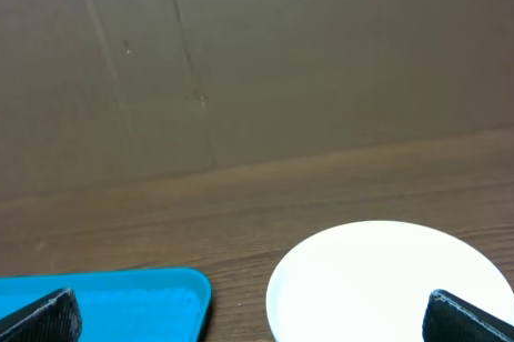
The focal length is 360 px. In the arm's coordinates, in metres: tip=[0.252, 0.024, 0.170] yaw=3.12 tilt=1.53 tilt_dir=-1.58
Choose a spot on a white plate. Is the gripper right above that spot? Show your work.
White plate: pixel (375, 300)
Spot straight below the gripper: below the image
Gap right in the image ≈ 0.073 m
Gap up in the image ≈ 0.162 m
Image right, in the arm's axes = (cos(yaw), sin(yaw)) = (cos(3.12), sin(3.12)) = (-1.000, 0.022)
Image up, in the arm's axes = (-sin(yaw), cos(yaw)) = (-0.022, -1.000)
Move = gap right * image right + gap up * image up = 0.073 * (-1.000, 0.022) + 0.162 * (-0.022, -1.000) = (-0.077, -0.160) m
Goal = tip + move = (0.252, 0.024) + (-0.077, -0.160) = (0.175, -0.136) m
Distance to move = sqrt((-0.077)^2 + (-0.160)^2) = 0.178 m
Lined up (within 0.02 m)? 0.178 >= 0.02, so no
